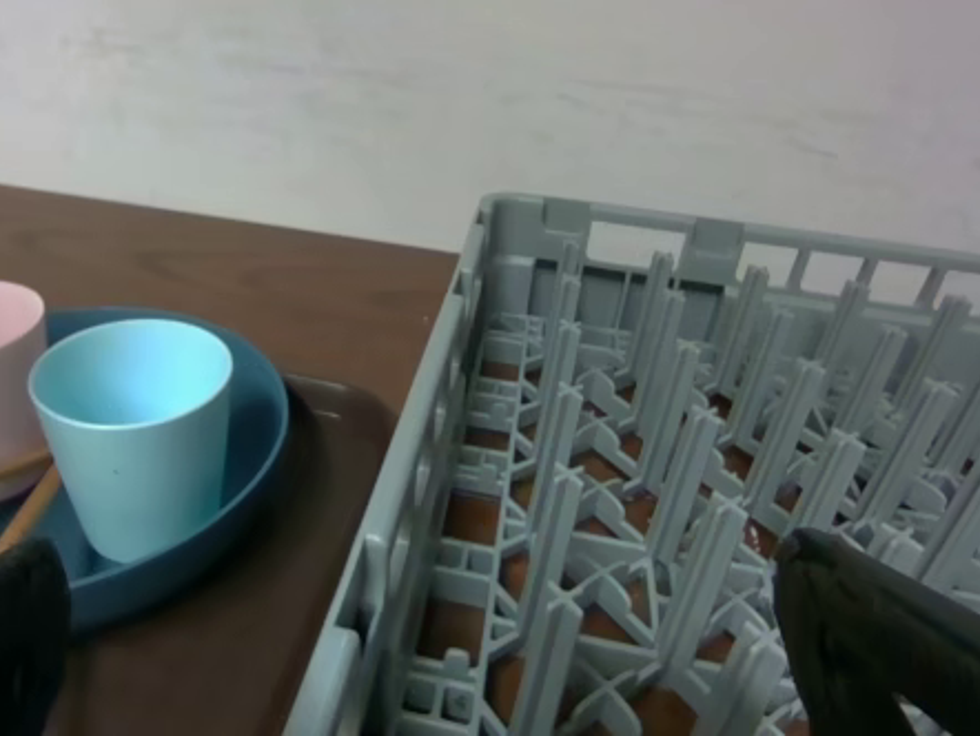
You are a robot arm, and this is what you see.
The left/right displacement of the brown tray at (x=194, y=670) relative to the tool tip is 8 cm left.
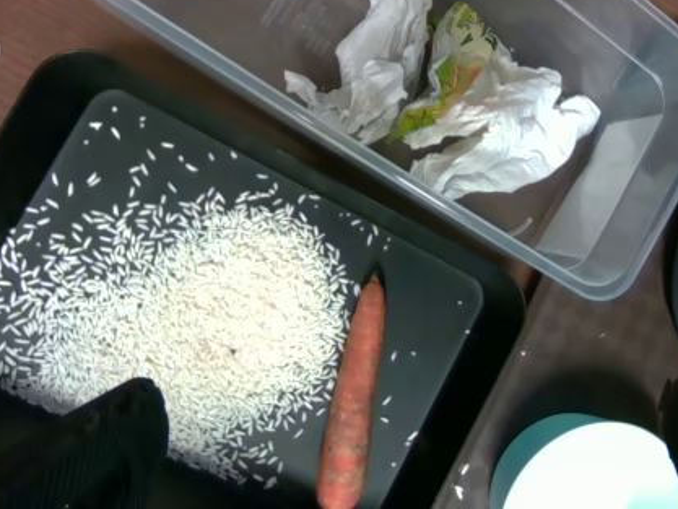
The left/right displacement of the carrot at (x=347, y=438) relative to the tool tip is 3 cm left.
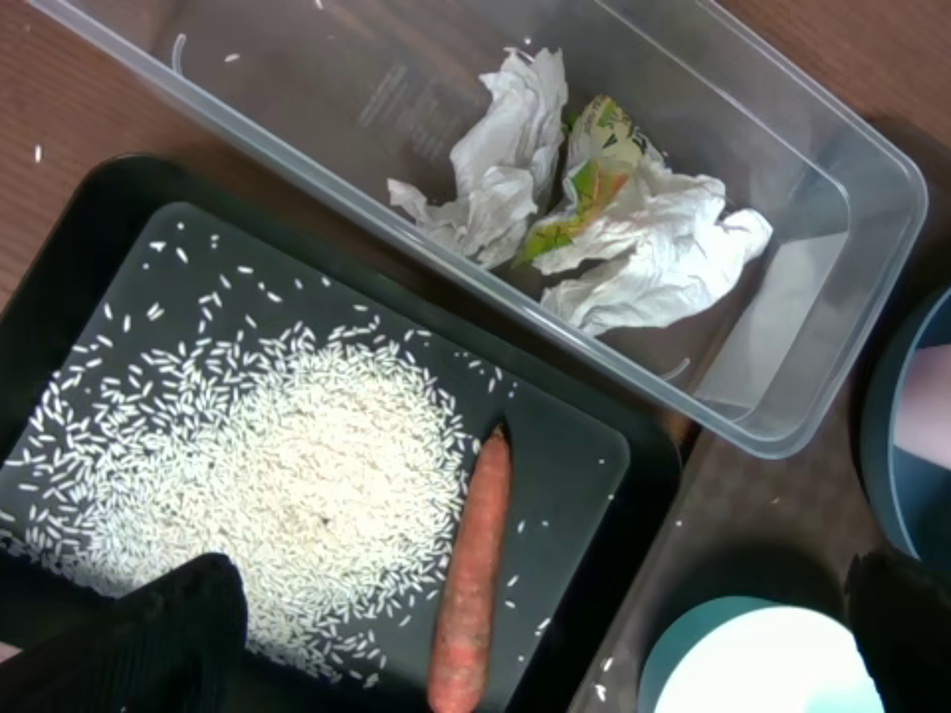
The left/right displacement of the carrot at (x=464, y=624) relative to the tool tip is 3 cm left.
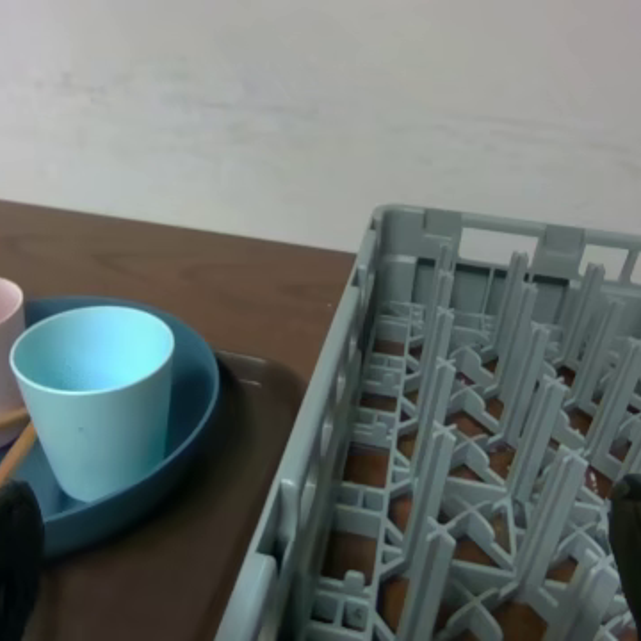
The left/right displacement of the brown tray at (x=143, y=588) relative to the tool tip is 8 cm left.
